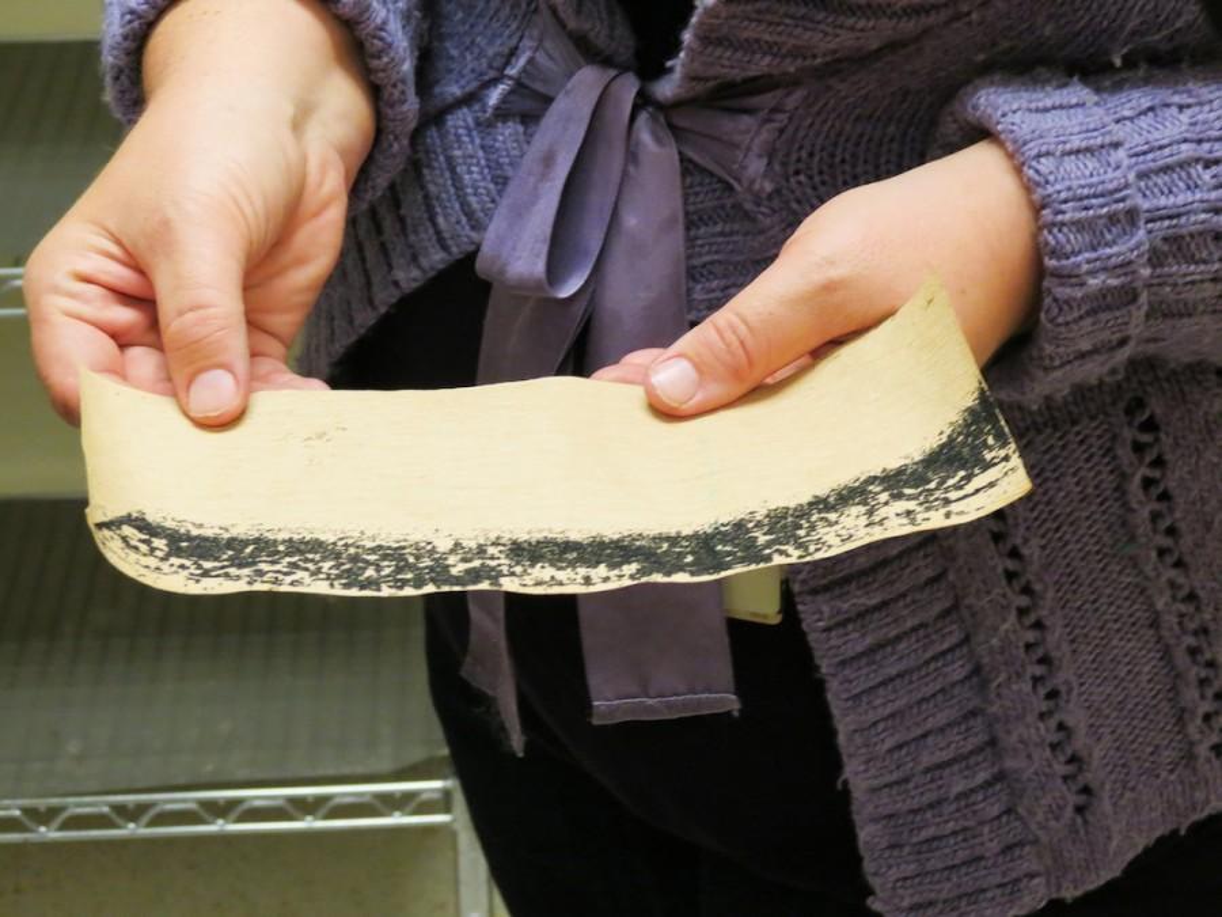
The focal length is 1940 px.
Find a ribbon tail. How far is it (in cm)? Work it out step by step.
Location: (637, 317)
Edges: (637, 116), (659, 719)
Apparent size = sqrt((659 - 637)^2 + (719 - 116)^2) = 603 px
Actual size ≈ 28.0 cm
Distance = focal length * actual size / apparent size = 1940 * 28.0 / 603 = 90.1 cm
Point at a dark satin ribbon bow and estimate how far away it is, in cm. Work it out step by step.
Location: (621, 303)
Edges: (545, 10), (615, 716)
Apparent size = sqrt((615 - 545)^2 + (716 - 10)^2) = 709 px
Actual size ≈ 33.0 cm
Distance = focal length * actual size / apparent size = 1940 * 33.0 / 709 = 90.3 cm
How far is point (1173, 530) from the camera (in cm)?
87.7
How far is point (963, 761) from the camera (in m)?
0.91
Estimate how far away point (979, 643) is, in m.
0.89
